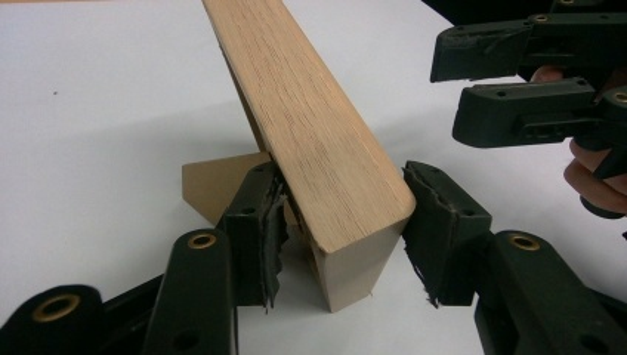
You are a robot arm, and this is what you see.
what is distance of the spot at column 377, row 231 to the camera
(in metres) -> 0.068 m or so.
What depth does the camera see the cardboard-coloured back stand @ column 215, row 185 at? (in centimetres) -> Estimated at 18.1 cm.
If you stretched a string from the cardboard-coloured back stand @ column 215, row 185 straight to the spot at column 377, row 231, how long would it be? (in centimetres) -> Close to 13.2 cm.
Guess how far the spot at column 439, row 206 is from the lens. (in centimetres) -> It's 6.9 cm away.
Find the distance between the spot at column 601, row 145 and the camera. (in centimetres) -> Roughly 11.3 cm from the viewpoint.
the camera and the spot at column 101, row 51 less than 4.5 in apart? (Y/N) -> N.
